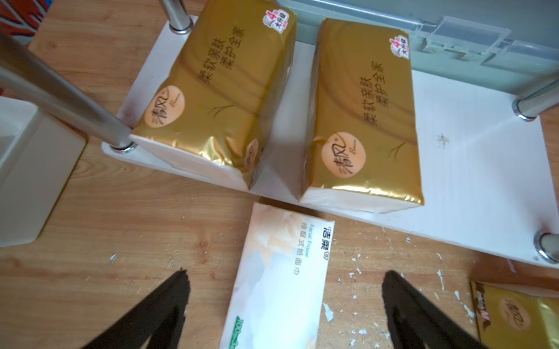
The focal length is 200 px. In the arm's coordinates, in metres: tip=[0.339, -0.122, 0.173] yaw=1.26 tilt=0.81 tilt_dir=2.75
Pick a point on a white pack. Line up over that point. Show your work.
White pack: at (266, 305)
Spot straight below the gripper: (274, 260)
Offset right in the image ≈ -0.007 m
Offset up in the image ≈ -0.036 m
Image right, in the arm's axes = (cos(yaw), sin(yaw)) = (cos(1.26), sin(1.26)) = (0.306, 0.952)
Image up, in the arm's axes = (-sin(yaw), cos(yaw)) = (-0.952, 0.306)
Move = offset right · image right + offset up · image up = -0.007 · (0.306, 0.952) + (-0.036) · (-0.952, 0.306) = (0.032, -0.018) m
New position = tip + move = (0.339, -0.122) + (0.032, -0.018) = (0.371, -0.140) m
Distance to move = √(0.032² + (-0.018)²) = 0.037 m
Lined up already (within 0.02 m)? 0.037 ≥ 0.02, so no
